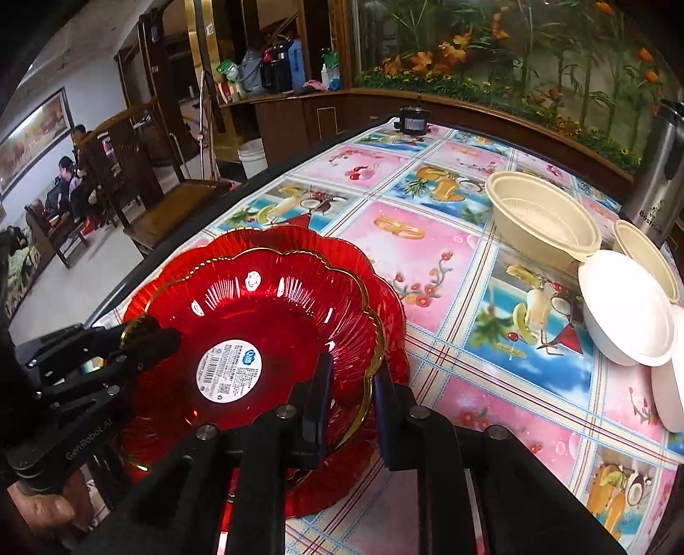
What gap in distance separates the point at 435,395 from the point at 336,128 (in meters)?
1.533

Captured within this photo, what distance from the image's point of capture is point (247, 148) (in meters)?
1.669

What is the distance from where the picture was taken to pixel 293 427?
0.070 m

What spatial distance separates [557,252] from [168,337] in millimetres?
308

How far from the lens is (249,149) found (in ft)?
5.412

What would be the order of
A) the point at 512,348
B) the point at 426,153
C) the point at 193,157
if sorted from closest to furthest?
the point at 512,348, the point at 426,153, the point at 193,157

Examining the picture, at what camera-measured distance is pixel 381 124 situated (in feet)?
1.698

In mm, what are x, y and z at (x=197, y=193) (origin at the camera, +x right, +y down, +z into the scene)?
(-653, -432, 937)

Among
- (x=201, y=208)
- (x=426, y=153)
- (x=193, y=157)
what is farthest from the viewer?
(x=193, y=157)

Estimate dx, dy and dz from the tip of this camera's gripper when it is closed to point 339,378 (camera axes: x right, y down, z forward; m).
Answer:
(-0.006, 0.009, 0.007)

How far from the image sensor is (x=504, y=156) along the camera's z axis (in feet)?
1.336

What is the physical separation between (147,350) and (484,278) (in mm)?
259

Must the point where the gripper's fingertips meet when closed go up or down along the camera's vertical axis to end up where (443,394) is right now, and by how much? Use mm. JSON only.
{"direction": "down", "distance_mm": 28}

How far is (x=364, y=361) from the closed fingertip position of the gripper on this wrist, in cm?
0.8

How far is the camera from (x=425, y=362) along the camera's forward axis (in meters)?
0.169

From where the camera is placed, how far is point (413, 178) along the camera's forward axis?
0.331 m

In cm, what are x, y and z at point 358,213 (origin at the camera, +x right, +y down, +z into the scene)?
(1.1, -8.8, 27.9)

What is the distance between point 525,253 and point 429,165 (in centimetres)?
21.7

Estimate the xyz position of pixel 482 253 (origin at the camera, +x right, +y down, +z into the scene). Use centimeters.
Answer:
(12.9, -3.9, 23.0)

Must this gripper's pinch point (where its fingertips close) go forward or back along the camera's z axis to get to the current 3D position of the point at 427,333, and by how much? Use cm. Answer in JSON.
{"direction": "forward", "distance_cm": 5.4}

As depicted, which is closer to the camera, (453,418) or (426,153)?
(453,418)

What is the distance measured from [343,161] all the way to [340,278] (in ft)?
0.979

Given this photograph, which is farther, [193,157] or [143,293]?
[193,157]

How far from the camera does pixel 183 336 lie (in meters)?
0.158

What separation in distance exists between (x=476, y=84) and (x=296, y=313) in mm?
1353

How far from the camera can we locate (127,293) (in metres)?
0.225
